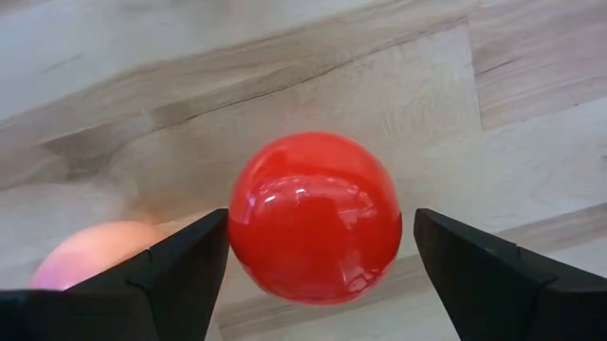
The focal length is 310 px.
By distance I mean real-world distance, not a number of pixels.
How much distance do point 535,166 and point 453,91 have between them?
4.7cm

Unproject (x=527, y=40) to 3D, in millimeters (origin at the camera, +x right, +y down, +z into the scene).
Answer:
(82, -47, 112)

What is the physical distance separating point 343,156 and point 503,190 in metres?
0.076

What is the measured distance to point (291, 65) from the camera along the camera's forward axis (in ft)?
0.371

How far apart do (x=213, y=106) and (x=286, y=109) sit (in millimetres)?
27

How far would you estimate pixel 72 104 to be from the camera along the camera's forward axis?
11.5 centimetres

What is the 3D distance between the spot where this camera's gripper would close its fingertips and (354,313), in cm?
5.6

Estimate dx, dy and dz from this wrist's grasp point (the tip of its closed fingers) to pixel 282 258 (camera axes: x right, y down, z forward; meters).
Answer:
(-0.016, 0.007, -0.018)

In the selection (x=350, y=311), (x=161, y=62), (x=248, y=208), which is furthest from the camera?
(x=350, y=311)

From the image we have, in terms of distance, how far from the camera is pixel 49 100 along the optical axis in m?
0.115

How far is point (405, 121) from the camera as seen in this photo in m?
0.118

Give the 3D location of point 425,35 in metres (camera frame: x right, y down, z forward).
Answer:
(0.044, -0.049, 0.111)

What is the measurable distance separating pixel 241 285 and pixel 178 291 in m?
0.073

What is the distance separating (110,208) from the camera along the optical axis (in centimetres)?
12.6

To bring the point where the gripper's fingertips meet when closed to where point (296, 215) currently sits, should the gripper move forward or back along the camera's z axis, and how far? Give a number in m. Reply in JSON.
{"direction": "back", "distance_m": 0.020}

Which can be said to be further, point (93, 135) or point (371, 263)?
point (93, 135)

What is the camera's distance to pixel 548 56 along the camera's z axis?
0.113m

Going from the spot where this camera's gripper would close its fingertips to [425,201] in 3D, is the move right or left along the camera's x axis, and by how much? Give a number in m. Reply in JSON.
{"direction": "right", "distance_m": 0.040}

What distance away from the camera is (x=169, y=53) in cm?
11.1

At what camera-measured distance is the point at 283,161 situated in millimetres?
93

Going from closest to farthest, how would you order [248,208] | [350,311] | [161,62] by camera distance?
[248,208]
[161,62]
[350,311]

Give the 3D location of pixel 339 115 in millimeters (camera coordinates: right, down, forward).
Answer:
(14, -21, 118)

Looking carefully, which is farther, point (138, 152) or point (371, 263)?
point (138, 152)

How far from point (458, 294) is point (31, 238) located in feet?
0.532

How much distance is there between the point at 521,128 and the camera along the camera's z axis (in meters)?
0.119

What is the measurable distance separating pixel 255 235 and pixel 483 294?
0.062m
